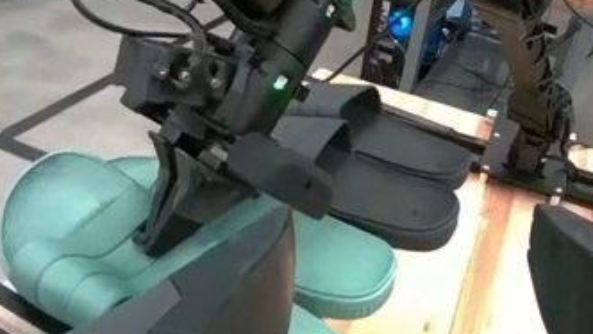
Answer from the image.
Q1. How far does the TCP still need to travel forward to reach the level of the slanted black slide at pixel (392, 204), in inches? Just the number.
A1. 13.9

